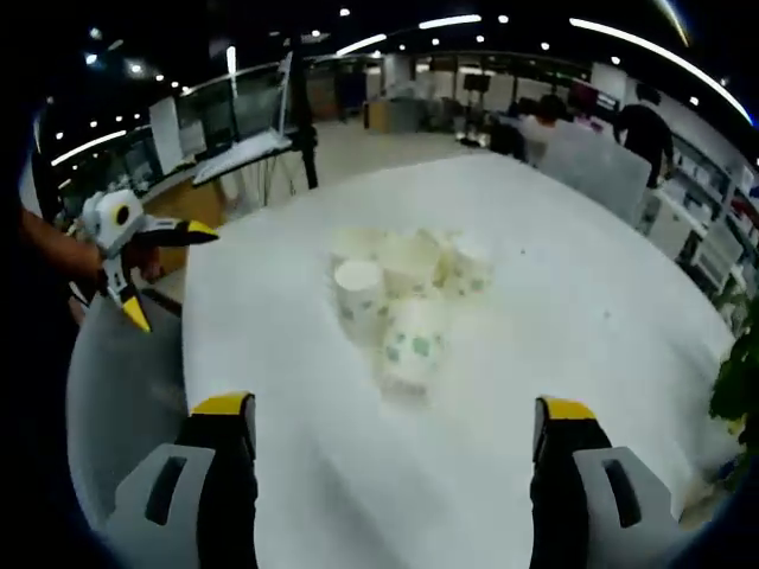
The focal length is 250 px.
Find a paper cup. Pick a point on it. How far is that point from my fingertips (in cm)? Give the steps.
Where the fingertips would meet: at (411, 390), depth ≈ 12.8 cm
Paper cup: at (359, 283), depth ≈ 25.4 cm
Forward = object depth - fingertip depth = 25.4 - 12.8 = 12.6 cm
Right of the fingertips ≈ -4.2 cm
Down from the fingertips ≈ -6.0 cm
Straight-line distance = √(forward² + right² + down²) = √(12.6² + (-4.2)² + (-6.0)²) = 14.6 cm
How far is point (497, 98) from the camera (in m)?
3.42
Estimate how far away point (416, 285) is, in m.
0.29
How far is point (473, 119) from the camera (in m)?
3.80
